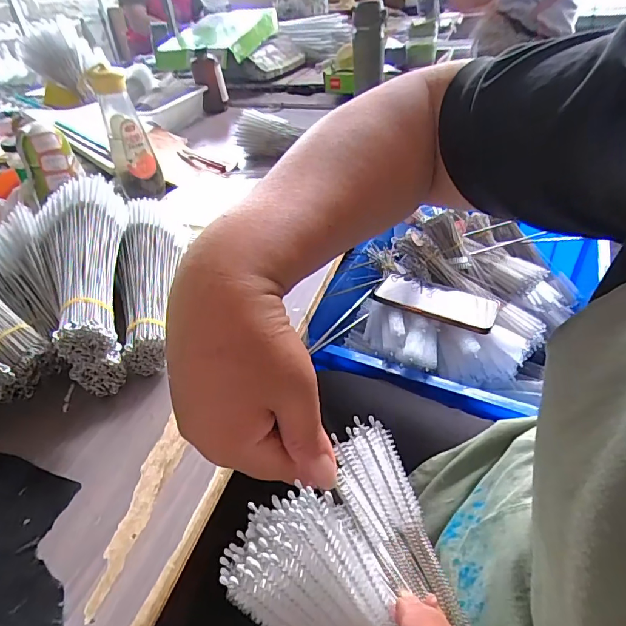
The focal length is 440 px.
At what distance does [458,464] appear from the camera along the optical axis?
437 millimetres

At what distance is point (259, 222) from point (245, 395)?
0.265 ft

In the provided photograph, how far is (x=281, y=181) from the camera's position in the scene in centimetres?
23.6

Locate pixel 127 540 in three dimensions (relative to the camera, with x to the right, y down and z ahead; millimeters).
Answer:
(-130, 159, 310)

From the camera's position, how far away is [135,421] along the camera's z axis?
0.387 metres

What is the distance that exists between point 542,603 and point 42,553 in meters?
0.310

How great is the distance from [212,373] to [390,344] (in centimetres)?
42.4

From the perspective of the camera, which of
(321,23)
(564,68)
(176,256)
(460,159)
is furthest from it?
(321,23)

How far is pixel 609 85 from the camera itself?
0.215m

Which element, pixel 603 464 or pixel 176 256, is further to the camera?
pixel 176 256

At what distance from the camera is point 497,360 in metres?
0.575

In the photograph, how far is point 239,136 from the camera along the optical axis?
0.848m

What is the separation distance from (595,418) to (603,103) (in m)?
0.154

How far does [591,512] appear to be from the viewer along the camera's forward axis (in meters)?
0.159

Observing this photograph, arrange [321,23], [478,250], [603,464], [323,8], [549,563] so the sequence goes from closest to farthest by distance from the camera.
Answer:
[603,464] < [549,563] < [478,250] < [321,23] < [323,8]

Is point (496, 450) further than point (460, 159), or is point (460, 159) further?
point (496, 450)

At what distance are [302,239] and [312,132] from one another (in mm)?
82

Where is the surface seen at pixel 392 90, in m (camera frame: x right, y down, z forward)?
(0.051, -0.141, 0.281)

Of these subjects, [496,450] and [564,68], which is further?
[496,450]

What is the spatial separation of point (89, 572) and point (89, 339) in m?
0.167

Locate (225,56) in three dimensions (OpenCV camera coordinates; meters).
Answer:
(-0.216, -0.631, 1.090)

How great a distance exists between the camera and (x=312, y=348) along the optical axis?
617 millimetres

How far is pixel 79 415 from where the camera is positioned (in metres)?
0.401
